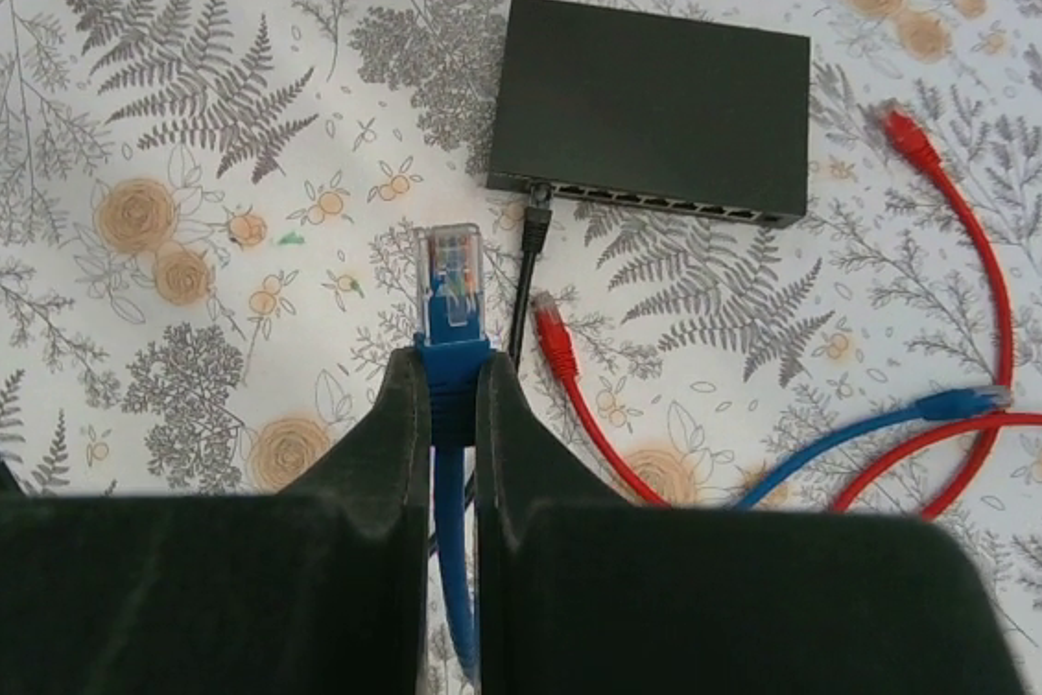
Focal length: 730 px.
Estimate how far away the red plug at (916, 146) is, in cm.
38.0
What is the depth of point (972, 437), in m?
0.359
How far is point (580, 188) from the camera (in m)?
0.365
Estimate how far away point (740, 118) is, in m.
0.365
